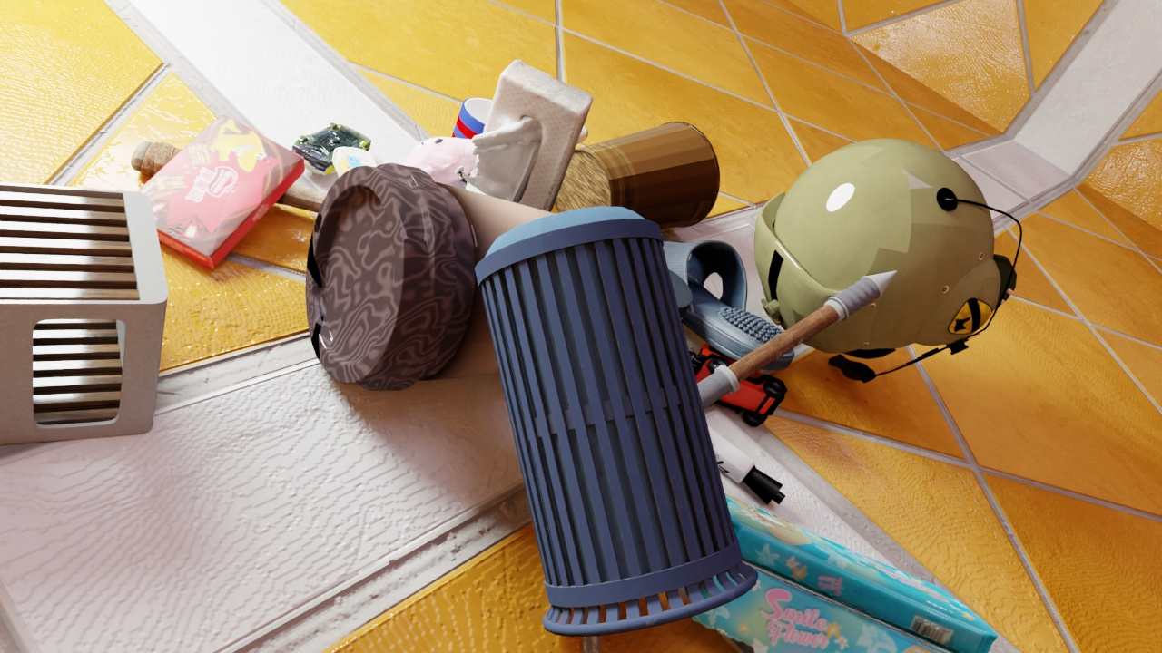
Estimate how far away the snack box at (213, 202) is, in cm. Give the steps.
Opposite edges: (261, 134), (161, 242)
Physical size: about 12.9 cm
Size in the image = sqrt((261 - 161)^2 + (242 - 134)^2) = 147 px
Focal length: about 830 px
Depth = focal length * physical size / size in the image = 830 * 12.9 / 147 = 72.8 cm
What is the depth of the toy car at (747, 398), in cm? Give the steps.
Opposite edges: (692, 352), (783, 399)
Physical size: about 10.1 cm
Size in the image = sqrt((783 - 692)^2 + (399 - 352)^2) = 102 px
Depth = focal length * physical size / size in the image = 830 * 10.1 / 102 = 82.2 cm
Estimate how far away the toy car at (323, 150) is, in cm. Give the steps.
Opposite edges: (307, 164), (362, 134)
Physical size: about 6.5 cm
Size in the image = sqrt((362 - 307)^2 + (164 - 134)^2) = 63 px
Depth = focal length * physical size / size in the image = 830 * 6.5 / 63 = 85.6 cm
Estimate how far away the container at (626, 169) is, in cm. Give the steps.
Opposite edges: (561, 182), (719, 181)
Physical size: about 18.9 cm
Size in the image = sqrt((719 - 561)^2 + (182 - 181)^2) = 158 px
Depth = focal length * physical size / size in the image = 830 * 18.9 / 158 = 99.3 cm
